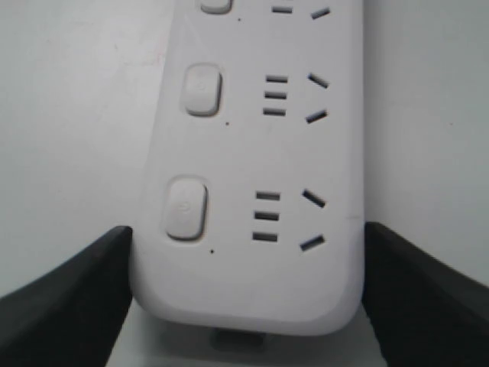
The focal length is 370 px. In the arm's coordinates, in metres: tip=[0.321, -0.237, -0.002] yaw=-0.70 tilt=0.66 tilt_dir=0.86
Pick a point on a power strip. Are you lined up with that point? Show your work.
Power strip: pixel (248, 233)
Spot straight below the gripper: (248, 266)
Offset right in the picture ~ 0.000 m
Offset up in the picture ~ 0.008 m
Picture right, in the arm's axes = (cos(yaw), sin(yaw)) = (cos(-0.70), sin(-0.70)) = (0.765, -0.644)
Picture up, in the arm's axes = (-sin(yaw), cos(yaw)) = (0.644, 0.765)
Move = offset right * picture right + offset up * picture up = 0.000 * (0.765, -0.644) + 0.008 * (0.644, 0.765) = (0.005, 0.006) m
New position = tip + move = (0.321, -0.237) + (0.005, 0.006) = (0.326, -0.231) m
Length of the move = sqrt(0.005**2 + 0.006**2) = 0.008 m
Lined up (within 0.02 m)? 0.008 < 0.02, so yes
